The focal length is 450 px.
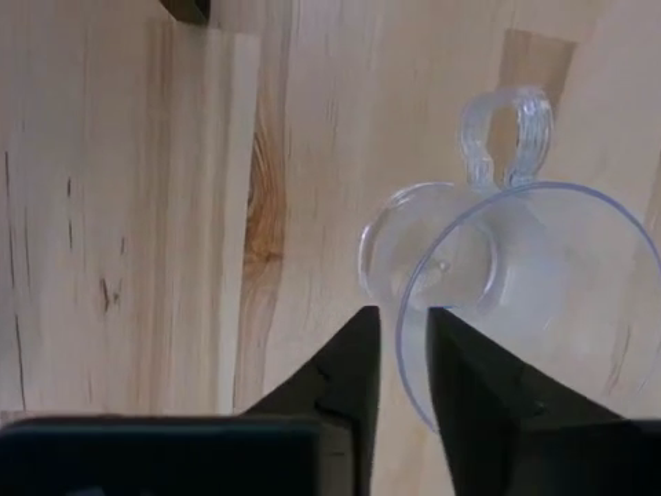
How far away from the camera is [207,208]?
0.17m

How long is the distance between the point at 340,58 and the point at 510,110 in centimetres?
7.2

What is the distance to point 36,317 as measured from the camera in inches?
6.94

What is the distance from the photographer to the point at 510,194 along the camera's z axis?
0.18 m

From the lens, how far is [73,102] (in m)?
0.17

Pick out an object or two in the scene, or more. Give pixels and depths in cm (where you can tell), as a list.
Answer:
- handle [510,132]: 17.9 cm
- small clear glass cup [532,277]

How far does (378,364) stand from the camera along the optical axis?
81 mm

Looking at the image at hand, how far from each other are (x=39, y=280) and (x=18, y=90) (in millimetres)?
68

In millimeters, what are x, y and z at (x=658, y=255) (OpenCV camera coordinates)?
(153, 3, 194)

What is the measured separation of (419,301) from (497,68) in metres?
0.10

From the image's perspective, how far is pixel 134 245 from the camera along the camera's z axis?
17.5 centimetres

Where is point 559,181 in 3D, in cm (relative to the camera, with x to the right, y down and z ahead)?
(9.8, -2.9, 18.3)

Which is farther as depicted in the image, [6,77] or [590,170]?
[590,170]

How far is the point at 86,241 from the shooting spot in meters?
0.17

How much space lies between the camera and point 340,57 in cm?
17.1

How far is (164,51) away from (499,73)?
5.05 inches
